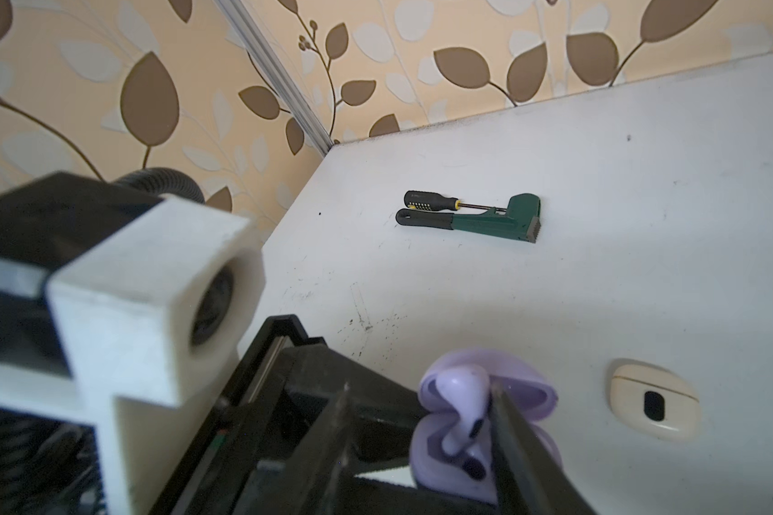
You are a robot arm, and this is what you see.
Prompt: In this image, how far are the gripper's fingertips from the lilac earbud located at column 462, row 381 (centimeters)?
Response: 1.6 cm

